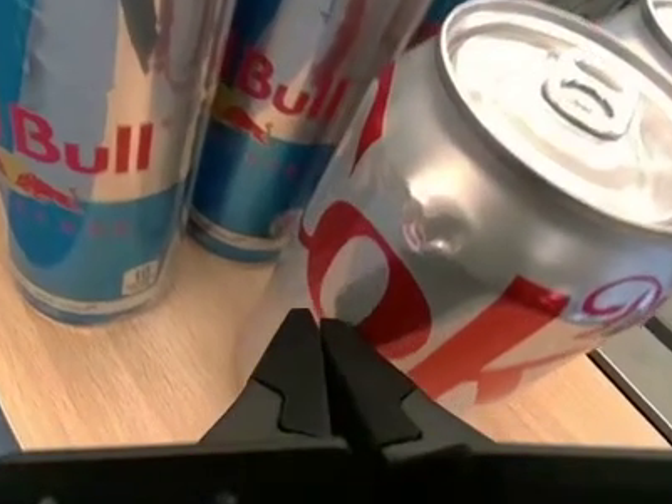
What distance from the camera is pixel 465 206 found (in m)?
0.093

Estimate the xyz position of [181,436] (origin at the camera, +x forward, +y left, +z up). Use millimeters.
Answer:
(162, 47, -57)

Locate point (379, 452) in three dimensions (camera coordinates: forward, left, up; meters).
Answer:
(0.065, -0.005, -0.024)

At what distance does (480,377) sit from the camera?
0.123 meters

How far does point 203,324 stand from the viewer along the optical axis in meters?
0.180

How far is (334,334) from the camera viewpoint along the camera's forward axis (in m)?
0.095

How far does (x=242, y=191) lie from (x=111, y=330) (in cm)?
6.2

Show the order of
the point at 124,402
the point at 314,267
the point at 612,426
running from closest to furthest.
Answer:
the point at 314,267 → the point at 124,402 → the point at 612,426

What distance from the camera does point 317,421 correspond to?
0.215 feet

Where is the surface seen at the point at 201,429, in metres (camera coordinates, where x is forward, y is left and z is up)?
(0.165, 0.042, -0.056)

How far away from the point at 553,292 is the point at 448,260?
0.060ft

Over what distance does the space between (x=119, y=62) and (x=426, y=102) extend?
0.054 meters

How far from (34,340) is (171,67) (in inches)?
4.25

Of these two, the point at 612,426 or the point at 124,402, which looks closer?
the point at 124,402

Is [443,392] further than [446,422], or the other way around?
[443,392]

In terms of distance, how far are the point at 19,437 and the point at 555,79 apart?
15.9cm

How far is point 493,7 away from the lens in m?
0.111

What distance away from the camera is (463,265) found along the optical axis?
9.7 centimetres

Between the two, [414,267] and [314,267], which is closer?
[414,267]

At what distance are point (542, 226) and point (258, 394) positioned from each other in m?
0.053

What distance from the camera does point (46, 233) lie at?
0.126 m

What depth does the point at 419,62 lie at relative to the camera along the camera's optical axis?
0.334 ft

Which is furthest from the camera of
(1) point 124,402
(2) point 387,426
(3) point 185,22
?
(1) point 124,402
